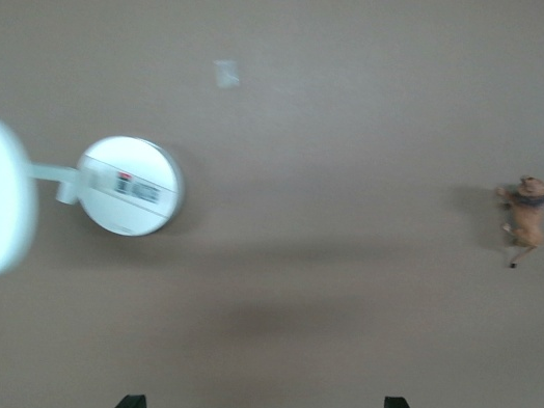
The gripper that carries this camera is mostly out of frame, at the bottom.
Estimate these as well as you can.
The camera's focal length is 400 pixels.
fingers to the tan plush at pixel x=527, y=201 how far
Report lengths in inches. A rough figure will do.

approximately 18 in

